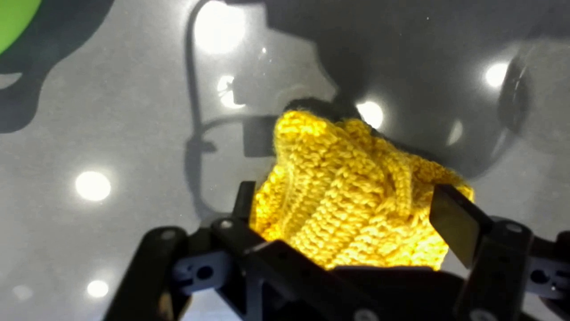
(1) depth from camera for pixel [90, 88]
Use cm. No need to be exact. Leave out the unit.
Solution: 22
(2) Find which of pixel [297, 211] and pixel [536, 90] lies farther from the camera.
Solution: pixel [536, 90]
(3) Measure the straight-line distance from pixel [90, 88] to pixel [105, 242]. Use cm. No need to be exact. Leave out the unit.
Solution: 13
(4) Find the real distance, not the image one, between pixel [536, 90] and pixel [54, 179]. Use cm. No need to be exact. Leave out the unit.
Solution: 35
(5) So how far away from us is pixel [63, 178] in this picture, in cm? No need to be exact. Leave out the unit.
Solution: 24
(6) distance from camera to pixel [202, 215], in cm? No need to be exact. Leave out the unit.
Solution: 26
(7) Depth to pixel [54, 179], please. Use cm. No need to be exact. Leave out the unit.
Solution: 24
